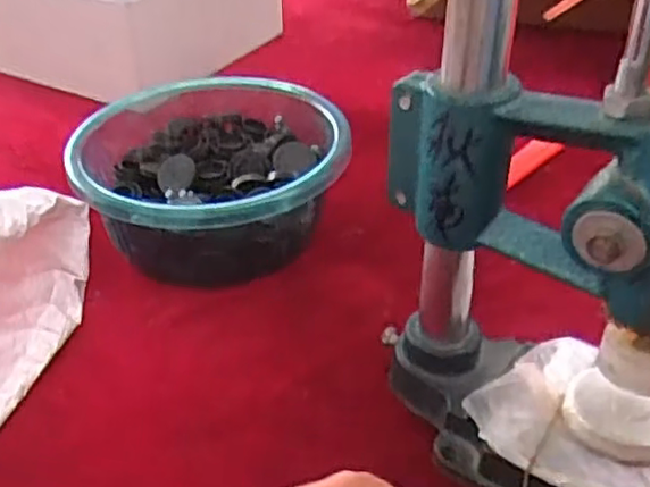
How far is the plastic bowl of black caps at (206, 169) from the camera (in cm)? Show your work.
Endpoints: (63, 159), (350, 159)
Physical size ≈ 22.8 cm
Size in pixels = 350 − 63 = 287 px
Focal length ≈ 770 px
Depth = focal length × physical size / size in pixels = 770 × 22.8 / 287 = 61.2 cm
